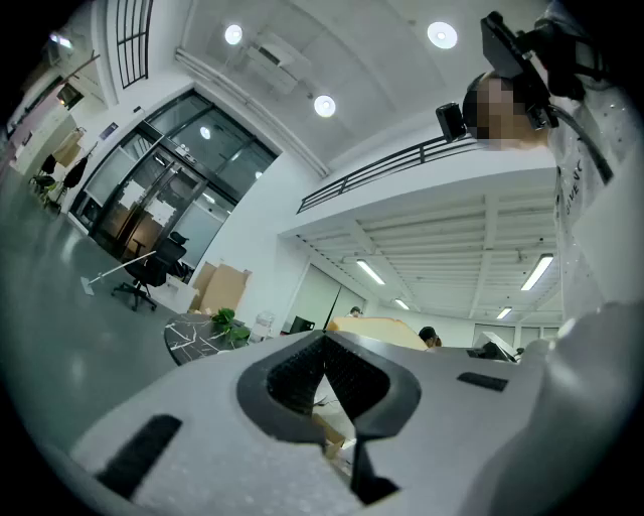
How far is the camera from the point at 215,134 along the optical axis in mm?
2765

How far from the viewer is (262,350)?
0.076 m

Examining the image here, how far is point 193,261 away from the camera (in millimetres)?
2663

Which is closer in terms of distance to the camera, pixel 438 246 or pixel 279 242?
pixel 438 246

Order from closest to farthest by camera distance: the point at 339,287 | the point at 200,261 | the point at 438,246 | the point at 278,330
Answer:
the point at 438,246, the point at 200,261, the point at 278,330, the point at 339,287

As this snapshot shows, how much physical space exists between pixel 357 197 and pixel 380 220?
62.3cm

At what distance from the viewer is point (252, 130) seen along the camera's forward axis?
3.201 meters

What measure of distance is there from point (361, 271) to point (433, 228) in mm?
2625

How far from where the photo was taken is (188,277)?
253.9 cm

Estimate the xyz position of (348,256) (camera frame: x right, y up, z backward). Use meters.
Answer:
(0.640, 0.023, -3.753)

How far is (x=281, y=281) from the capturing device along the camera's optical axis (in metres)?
3.684

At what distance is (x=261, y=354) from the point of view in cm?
7.2

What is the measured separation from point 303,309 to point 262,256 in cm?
195.1

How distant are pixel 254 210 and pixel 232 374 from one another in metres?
3.787

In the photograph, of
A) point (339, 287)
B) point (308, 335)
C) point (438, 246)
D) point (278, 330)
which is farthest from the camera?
point (339, 287)

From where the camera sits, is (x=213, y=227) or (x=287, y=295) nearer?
(x=213, y=227)

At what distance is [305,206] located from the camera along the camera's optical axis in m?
3.860

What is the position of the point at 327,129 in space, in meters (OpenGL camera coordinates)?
(0.114, 3.222, -3.165)

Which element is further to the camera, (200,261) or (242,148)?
(242,148)

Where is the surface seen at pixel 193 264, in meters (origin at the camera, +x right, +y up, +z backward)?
(-2.744, -0.152, -2.660)

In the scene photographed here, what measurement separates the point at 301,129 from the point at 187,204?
3.375 m

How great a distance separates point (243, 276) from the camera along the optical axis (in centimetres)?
307.0

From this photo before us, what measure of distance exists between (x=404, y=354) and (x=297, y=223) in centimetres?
321.6
